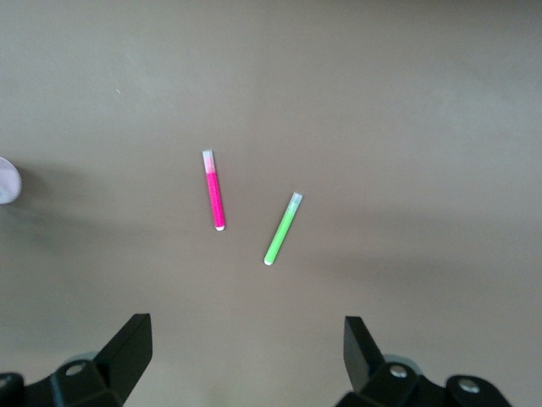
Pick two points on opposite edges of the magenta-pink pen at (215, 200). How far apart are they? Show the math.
Real size ≈ 13.4 cm
Edge pixels: (206, 150), (221, 230)
Apparent size = sqrt((221 - 206)^2 + (230 - 150)^2) = 81 px
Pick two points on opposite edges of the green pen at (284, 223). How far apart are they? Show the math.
Real size ≈ 13.5 cm
Edge pixels: (266, 265), (298, 194)
Apparent size = sqrt((298 - 266)^2 + (265 - 194)^2) = 78 px
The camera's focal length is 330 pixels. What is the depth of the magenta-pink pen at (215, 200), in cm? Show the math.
Distance from the camera = focal length * real size / apparent size = 330 * 13.4 / 81 = 54.6 cm
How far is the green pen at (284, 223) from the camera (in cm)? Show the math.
Distance from the camera = focal length * real size / apparent size = 330 * 13.5 / 78 = 57.1 cm
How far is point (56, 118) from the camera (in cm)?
52.8
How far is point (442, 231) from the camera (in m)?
0.552
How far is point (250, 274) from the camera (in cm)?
57.6
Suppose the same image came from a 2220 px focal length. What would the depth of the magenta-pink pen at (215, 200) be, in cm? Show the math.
Distance from the camera = focal length * real size / apparent size = 2220 * 13.4 / 81 = 367.3 cm
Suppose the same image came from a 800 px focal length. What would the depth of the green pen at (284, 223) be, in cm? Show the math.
Distance from the camera = focal length * real size / apparent size = 800 * 13.5 / 78 = 138.5 cm
